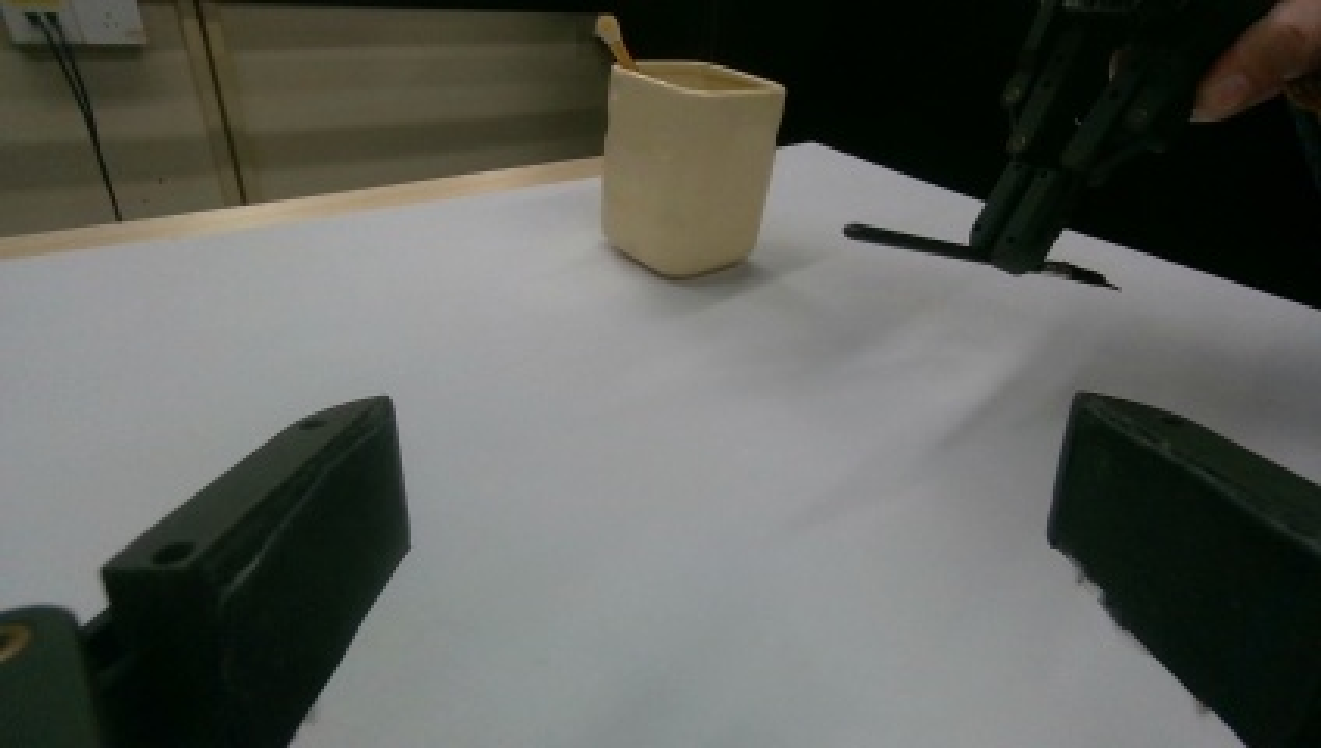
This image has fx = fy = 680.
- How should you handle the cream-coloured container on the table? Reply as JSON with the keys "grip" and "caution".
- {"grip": "hold it gently by its opposite sides", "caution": "keep it upright so that what's inside doesn't fall out"}
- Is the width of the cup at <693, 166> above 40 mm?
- yes
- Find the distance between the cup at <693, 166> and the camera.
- around 367 mm
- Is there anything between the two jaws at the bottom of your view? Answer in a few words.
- No, they're open and empty.
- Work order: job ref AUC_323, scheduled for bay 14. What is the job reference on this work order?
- The job reference is AUC_323.
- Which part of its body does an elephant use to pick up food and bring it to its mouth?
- An elephant uses its trunk to pick up food and bring it to its mouth.
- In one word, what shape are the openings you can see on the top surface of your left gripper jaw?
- Round
